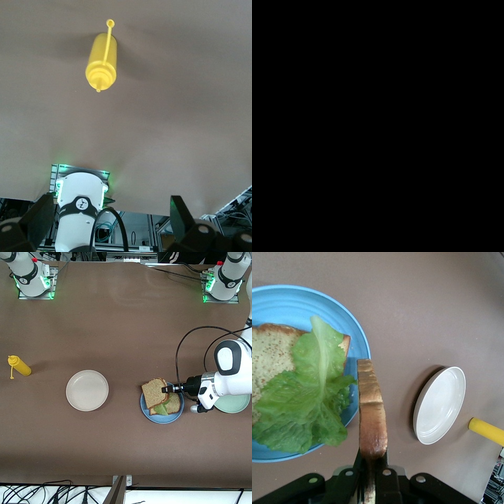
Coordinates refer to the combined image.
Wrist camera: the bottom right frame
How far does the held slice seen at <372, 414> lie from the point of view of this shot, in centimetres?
about 13.6 cm
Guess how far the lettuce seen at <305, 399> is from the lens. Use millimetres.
about 221 mm
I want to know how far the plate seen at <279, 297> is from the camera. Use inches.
about 8.0 in
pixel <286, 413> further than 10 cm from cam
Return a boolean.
true
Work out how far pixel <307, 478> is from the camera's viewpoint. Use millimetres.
about 110 mm
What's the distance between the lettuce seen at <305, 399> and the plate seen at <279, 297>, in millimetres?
about 106 mm
